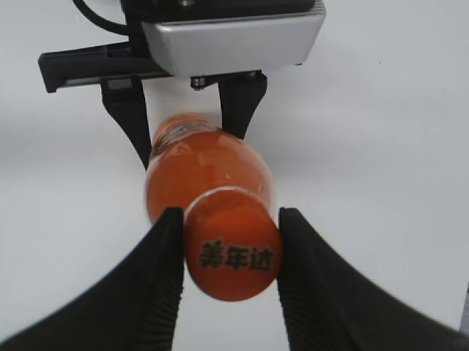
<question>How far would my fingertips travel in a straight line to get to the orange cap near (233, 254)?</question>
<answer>0.016 m</answer>
